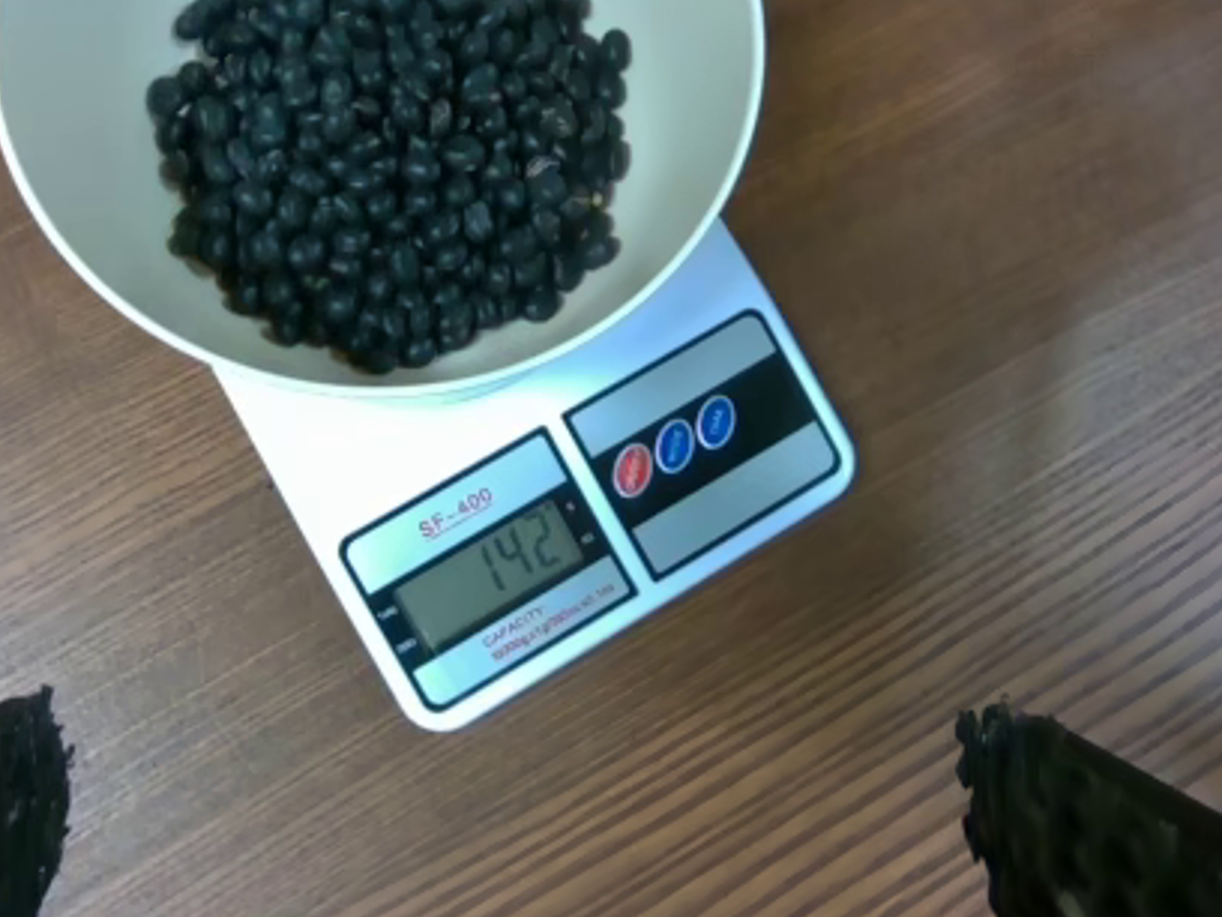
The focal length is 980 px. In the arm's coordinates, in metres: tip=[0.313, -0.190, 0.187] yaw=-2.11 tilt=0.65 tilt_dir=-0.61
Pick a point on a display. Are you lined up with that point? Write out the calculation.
Display: pixel (480, 579)
Going straight down, the gripper lands at: (500, 652)
Error right in the picture: about -0.006 m
Error up in the picture: about 0.020 m
Picture right, in the arm's axes = (cos(yaw), sin(yaw)) = (cos(-2.11), sin(-2.11)) = (-0.513, -0.858)
Picture up, in the arm's axes = (-sin(yaw), cos(yaw)) = (0.858, -0.513)
Move = error right * picture right + error up * picture up = -0.006 * (-0.513, -0.858) + 0.020 * (0.858, -0.513) = (0.020, -0.005) m
Goal = tip + move = (0.313, -0.190) + (0.020, -0.005) = (0.333, -0.195) m
Length of the move = sqrt(0.020^2 + (-0.005)^2) = 0.021 m
Lined up (within 0.02 m)? 0.021 >= 0.02, so no
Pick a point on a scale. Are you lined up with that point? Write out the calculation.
Scale: pixel (519, 513)
Going straight down, the gripper lands at: (500, 652)
Error right in the picture: about 0.005 m
Error up in the picture: about 0.039 m
Picture right, in the arm's axes = (cos(yaw), sin(yaw)) = (cos(-2.11), sin(-2.11)) = (-0.513, -0.858)
Picture up, in the arm's axes = (-sin(yaw), cos(yaw)) = (0.858, -0.513)
Move = error right * picture right + error up * picture up = 0.005 * (-0.513, -0.858) + 0.039 * (0.858, -0.513) = (0.031, -0.024) m
Goal = tip + move = (0.313, -0.190) + (0.031, -0.024) = (0.344, -0.214) m
Length of the move = sqrt(0.031^2 + (-0.024)^2) = 0.039 m
Lined up (within 0.02 m)? 0.039 >= 0.02, so no
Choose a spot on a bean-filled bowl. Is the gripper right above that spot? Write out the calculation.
Bean-filled bowl: pixel (378, 91)
Going straight down, the gripper lands at: (500, 652)
Error right in the picture: about -0.035 m
Error up in the picture: about 0.147 m
Picture right, in the arm's axes = (cos(yaw), sin(yaw)) = (cos(-2.11), sin(-2.11)) = (-0.513, -0.858)
Picture up, in the arm's axes = (-sin(yaw), cos(yaw)) = (0.858, -0.513)
Move = error right * picture right + error up * picture up = -0.035 * (-0.513, -0.858) + 0.147 * (0.858, -0.513) = (0.144, -0.045) m
Goal = tip + move = (0.313, -0.190) + (0.144, -0.045) = (0.457, -0.235) m
Length of the move = sqrt(0.144^2 + (-0.045)^2) = 0.151 m
Lined up (within 0.02 m)? 0.151 >= 0.02, so no
